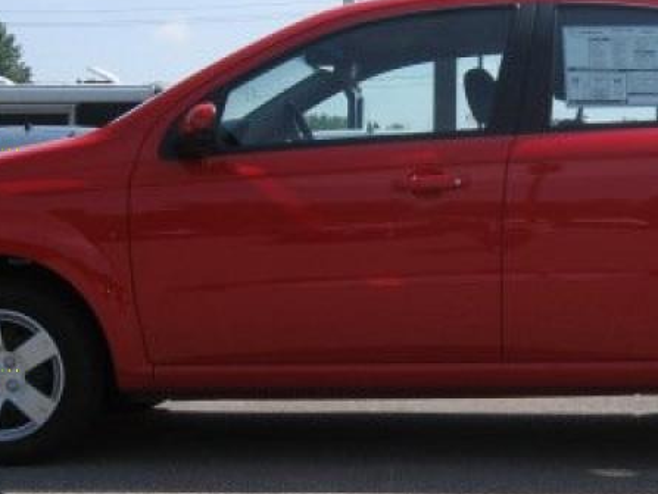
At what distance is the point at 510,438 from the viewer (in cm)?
636

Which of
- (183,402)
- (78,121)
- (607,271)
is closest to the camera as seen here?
(607,271)

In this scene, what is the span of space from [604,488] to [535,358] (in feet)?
1.83

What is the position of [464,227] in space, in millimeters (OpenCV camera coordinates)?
(499, -73, 5545)

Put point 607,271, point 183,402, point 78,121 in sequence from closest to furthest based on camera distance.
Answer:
point 607,271, point 183,402, point 78,121

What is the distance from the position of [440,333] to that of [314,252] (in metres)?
0.56

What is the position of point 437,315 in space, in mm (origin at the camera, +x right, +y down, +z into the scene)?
(403, 253, 5587)

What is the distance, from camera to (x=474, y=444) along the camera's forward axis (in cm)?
623

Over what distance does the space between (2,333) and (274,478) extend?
1.17 meters

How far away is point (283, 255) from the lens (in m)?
5.64

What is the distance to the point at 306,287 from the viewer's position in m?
5.63

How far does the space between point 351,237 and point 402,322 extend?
0.37m

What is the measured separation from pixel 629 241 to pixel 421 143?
2.82ft

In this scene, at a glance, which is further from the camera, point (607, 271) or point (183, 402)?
point (183, 402)

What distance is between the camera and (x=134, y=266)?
571cm

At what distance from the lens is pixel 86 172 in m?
5.76

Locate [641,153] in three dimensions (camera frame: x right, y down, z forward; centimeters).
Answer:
(115, -34, 550)

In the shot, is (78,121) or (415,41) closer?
(415,41)

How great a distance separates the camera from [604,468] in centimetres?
570

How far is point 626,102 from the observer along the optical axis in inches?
222

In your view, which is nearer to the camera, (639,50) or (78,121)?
(639,50)

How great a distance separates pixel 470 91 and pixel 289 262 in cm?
95

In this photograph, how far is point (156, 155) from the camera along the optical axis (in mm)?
5742
